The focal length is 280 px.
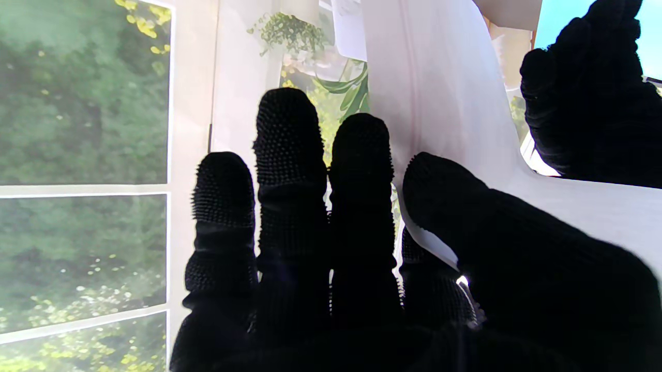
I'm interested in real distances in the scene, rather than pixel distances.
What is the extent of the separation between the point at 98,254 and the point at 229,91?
268 millimetres

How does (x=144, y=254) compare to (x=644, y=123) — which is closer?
(x=644, y=123)

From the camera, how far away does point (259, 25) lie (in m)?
0.376

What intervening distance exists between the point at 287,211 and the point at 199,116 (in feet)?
1.126

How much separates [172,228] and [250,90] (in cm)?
22.3

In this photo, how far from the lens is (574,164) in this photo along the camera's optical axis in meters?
0.232

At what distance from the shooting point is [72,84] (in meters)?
0.289

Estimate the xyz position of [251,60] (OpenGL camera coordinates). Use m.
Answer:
(-0.118, 0.168, -0.385)

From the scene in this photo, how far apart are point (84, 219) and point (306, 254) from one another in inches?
15.16

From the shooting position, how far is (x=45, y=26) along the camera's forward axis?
0.862 ft

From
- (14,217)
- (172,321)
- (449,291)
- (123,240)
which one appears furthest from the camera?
(172,321)

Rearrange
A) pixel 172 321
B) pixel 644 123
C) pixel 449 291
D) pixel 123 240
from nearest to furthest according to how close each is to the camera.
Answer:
pixel 449 291 < pixel 644 123 < pixel 123 240 < pixel 172 321

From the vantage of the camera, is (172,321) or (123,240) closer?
(123,240)

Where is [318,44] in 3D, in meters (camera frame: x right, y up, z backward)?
(-0.030, 0.215, -0.435)

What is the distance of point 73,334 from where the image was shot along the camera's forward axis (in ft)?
1.202

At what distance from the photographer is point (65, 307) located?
35.3 cm

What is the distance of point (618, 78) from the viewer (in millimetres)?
206

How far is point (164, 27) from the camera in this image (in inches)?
12.46

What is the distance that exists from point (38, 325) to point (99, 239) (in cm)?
12.8

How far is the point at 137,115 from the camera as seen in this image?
331 millimetres

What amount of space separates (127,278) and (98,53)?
0.283m

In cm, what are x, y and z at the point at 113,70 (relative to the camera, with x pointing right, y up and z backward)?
(-24.4, 12.3, -30.4)

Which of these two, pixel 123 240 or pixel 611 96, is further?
pixel 123 240
